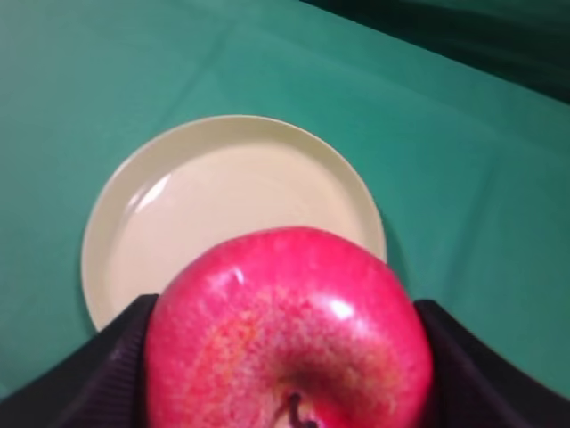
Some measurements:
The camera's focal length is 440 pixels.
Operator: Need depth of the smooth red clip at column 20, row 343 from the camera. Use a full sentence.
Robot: I can't tell, because I don't see any smooth red clip.
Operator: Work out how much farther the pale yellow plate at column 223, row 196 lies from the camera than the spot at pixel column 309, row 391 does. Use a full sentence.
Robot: The additional distance from the camera to the pale yellow plate at column 223, row 196, beyond the spot at pixel column 309, row 391, is 22 centimetres.
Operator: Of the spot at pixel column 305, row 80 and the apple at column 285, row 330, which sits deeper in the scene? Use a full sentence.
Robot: Out of the spot at pixel column 305, row 80 and the apple at column 285, row 330, the one further from the camera is the spot at pixel column 305, row 80.
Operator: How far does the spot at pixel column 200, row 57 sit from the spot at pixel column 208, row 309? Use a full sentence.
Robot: Going straight from the spot at pixel column 208, row 309 to the spot at pixel column 200, row 57 covers 31 centimetres.
